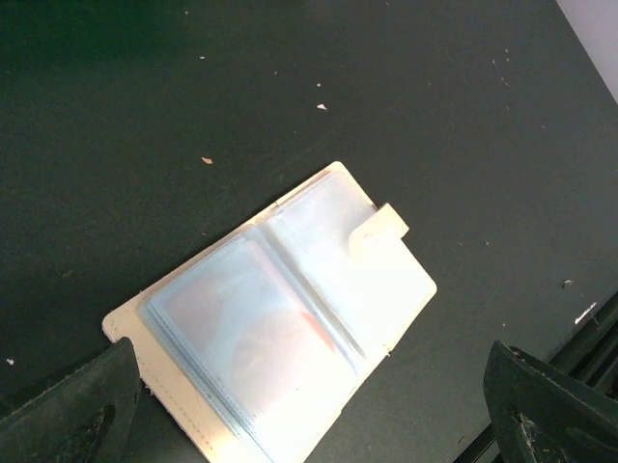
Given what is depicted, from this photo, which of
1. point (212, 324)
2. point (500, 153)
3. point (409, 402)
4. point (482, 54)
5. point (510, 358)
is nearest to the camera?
point (510, 358)

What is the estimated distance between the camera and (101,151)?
0.177 m

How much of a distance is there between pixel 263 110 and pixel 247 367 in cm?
14.7

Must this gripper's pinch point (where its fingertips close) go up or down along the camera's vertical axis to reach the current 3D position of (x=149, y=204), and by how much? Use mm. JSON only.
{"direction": "up", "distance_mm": 48}

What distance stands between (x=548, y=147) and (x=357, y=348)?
0.321 m

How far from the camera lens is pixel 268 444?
0.541ft

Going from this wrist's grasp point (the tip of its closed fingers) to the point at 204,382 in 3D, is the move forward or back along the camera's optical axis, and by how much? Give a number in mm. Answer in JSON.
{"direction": "forward", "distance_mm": 65}

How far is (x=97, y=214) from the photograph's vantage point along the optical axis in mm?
167

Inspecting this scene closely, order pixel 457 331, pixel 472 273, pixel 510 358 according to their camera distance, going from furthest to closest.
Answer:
1. pixel 472 273
2. pixel 457 331
3. pixel 510 358

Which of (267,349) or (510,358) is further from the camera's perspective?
(267,349)

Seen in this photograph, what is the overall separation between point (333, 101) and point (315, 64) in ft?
0.100

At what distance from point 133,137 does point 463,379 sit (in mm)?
233

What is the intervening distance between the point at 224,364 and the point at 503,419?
0.116 metres

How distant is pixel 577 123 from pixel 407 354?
38.4 cm

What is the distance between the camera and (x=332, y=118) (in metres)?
0.253

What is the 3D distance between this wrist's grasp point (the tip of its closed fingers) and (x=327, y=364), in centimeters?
9.9

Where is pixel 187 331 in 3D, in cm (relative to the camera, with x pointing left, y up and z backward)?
(5.3, -4.2, -16.3)

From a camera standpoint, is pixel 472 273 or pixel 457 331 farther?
pixel 472 273

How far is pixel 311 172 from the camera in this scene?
0.230 meters

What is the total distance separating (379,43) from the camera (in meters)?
0.304

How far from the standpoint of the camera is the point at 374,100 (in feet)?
0.912

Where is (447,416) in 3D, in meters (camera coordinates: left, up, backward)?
(-0.080, -0.106, -0.218)

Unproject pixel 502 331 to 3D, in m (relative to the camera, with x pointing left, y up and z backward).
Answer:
(-0.135, -0.068, -0.262)

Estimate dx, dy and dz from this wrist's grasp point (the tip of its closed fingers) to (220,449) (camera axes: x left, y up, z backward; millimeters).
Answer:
(38, -57, -61)

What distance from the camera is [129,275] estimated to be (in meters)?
0.166

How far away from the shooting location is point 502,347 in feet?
0.291

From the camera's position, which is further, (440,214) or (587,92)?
(587,92)
